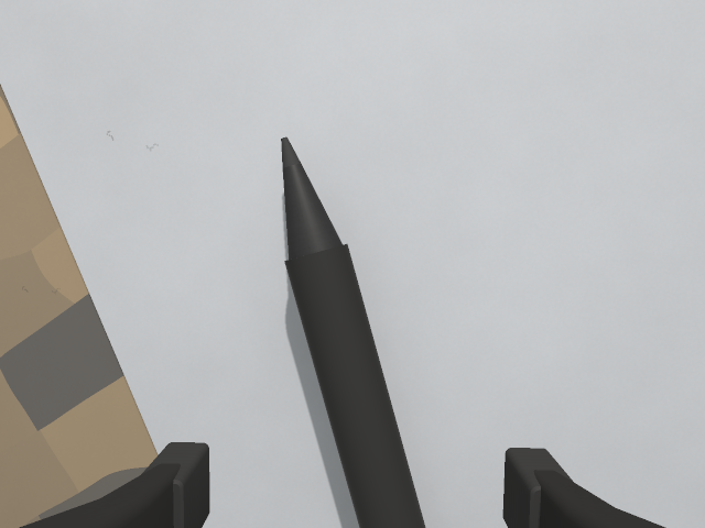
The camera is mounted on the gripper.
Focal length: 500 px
Operator: Would a 1 centimeter advance of the TCP along its approach vector fall short of the marker? Answer in JSON.
Robot: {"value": true}
Operator: I need the approach-axis distance from the fingertips to the spot at pixel (98,70). Measure in cm. Answer in JSON.
Robot: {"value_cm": 5.4}
Operator: In order to align with the spot at pixel (225,209), should the arm translate left or right? Answer in JSON.
Robot: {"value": "left"}
Operator: How far must I push the gripper forward so the fingertips line up with the spot at pixel (225,209) in cm? Answer in JSON.
Robot: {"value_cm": 5.1}
